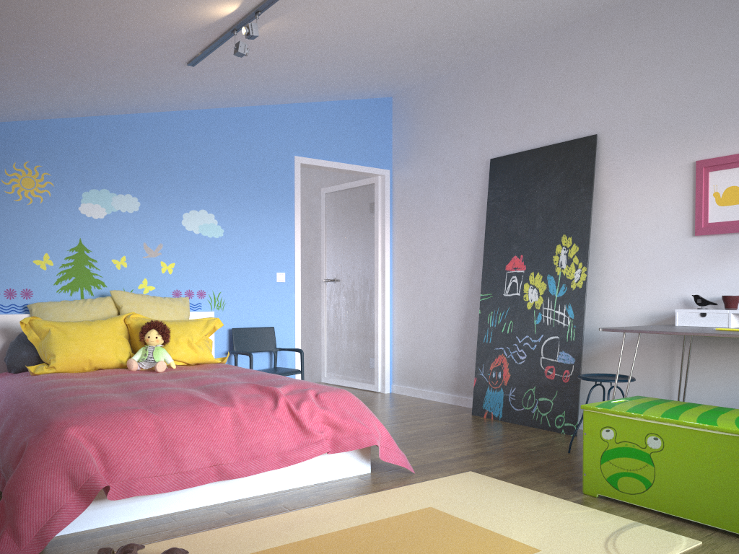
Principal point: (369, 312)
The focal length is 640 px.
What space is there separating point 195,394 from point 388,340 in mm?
3240

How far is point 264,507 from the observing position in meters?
2.79

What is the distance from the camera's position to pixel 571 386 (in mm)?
4277

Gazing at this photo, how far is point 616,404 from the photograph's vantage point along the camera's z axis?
9.80 ft

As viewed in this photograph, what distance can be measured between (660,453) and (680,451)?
9 centimetres

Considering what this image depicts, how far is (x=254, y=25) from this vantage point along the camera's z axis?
2.93 metres

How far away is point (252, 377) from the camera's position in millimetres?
3617

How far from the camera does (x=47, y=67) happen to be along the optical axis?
3.22 meters

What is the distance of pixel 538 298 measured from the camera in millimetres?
4558

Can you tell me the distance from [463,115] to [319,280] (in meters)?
2.64

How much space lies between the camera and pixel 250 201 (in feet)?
17.2

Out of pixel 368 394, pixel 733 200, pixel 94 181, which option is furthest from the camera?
pixel 368 394

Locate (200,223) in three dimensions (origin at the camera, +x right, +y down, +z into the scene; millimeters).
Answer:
(-1321, -689, 4989)

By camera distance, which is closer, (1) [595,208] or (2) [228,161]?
(1) [595,208]

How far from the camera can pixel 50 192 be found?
14.3ft

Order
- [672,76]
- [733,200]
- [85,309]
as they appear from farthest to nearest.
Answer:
[85,309], [672,76], [733,200]

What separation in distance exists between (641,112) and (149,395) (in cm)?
339

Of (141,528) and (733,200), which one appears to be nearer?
(141,528)

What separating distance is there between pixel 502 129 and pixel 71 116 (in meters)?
3.14

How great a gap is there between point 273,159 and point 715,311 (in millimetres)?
3516

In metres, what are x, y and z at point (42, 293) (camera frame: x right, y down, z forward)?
(-2.22, -0.12, 4.34)

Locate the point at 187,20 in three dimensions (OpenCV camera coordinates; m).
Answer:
(-0.83, -1.34, 2.93)

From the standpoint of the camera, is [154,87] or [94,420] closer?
[94,420]
